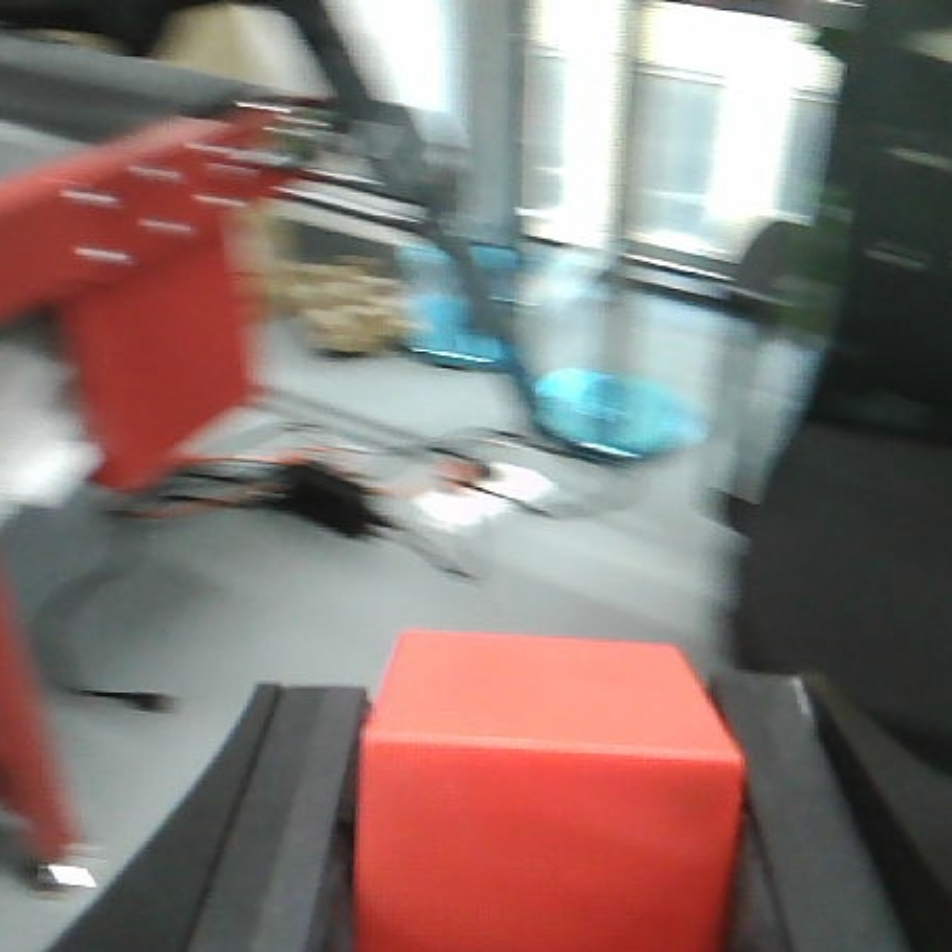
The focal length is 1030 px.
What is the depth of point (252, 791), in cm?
8.8
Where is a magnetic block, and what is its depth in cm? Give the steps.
Position in the image: (551, 783)
Endpoints: (358, 817), (736, 828)
Apparent size = √((736 - 358)² + (828 - 817)²) = 378 px
Physical size ≈ 3.2 cm
Depth = focal length × physical size / apparent size = 1030 × 3.2 / 378 = 8.7 cm
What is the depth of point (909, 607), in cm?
106.6
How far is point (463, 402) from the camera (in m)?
2.054
